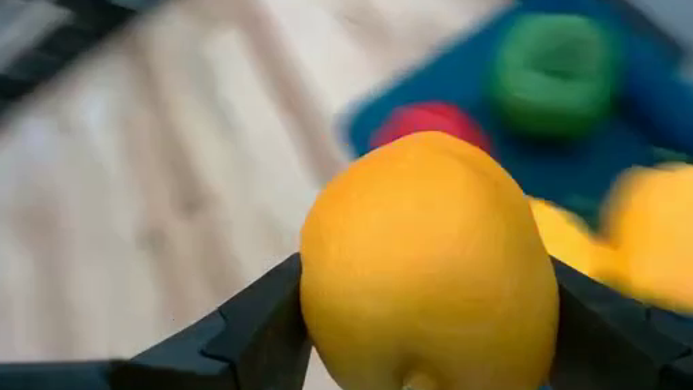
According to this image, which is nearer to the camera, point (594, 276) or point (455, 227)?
point (455, 227)

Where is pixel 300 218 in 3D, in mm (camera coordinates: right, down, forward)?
(-40, 21, 392)

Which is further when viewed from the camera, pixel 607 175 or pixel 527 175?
pixel 527 175

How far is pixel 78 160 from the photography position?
1.819ft

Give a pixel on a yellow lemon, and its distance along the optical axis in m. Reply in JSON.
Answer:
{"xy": [425, 296], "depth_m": 0.065}

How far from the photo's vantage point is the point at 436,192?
0.070m

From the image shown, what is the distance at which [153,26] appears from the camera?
0.590 metres

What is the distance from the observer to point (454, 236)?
0.066 meters

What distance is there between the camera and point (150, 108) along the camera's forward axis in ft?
1.752

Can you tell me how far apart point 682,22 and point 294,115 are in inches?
13.03

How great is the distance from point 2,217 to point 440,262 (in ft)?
2.212

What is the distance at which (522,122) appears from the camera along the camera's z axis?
0.932 feet

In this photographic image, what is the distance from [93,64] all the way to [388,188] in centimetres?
66.8

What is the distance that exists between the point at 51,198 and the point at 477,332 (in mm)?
611

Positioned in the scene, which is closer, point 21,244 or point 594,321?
point 594,321

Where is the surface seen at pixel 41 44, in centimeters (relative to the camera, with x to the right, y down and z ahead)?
(-37.2, -18.4, 56.5)

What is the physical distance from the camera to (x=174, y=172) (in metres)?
0.478

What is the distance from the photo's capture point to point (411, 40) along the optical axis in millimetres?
412
